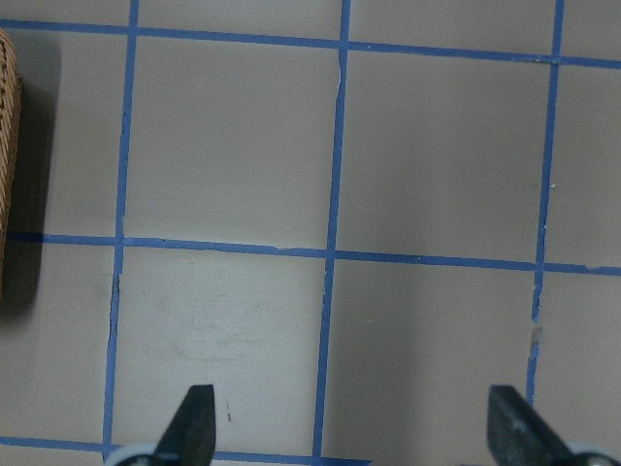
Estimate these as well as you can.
**How far is the spot at pixel (405,91) away from the spot at pixel (232,264)? Answer in inches. Roughly is fine. Write numbers in words.**
eleven inches

**Give me the depth of the spot at pixel (266,375). Answer in inches. Roughly is fine. Write numbers in words.**
twenty inches

**Estimate the distance from the camera to the spot at pixel (166,310). Answer in inches. Roughly is fine. Write numbers in words.**
twenty inches

**Find the real distance, not the image one, between the spot at pixel (413,415) and the spot at pixel (147,391). Answer in inches. Roughly is fine. Write numbers in words.**
twelve inches

